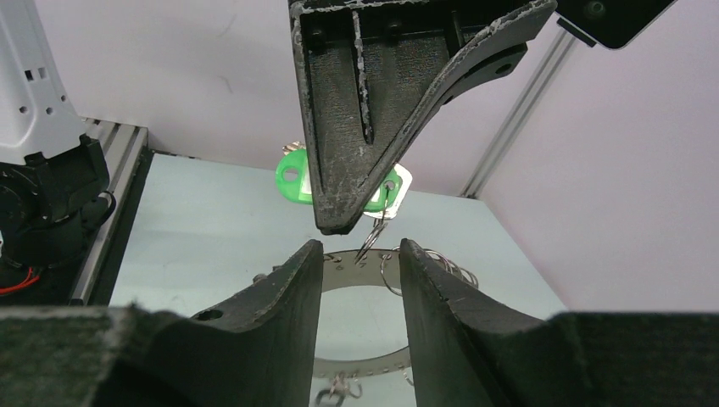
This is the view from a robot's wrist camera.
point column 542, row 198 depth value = 29.3 inches.
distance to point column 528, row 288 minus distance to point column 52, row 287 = 11.7 inches.
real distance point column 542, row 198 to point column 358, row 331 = 19.6 inches.
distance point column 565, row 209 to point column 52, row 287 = 30.7 inches.
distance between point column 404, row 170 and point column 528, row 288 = 24.3 inches.
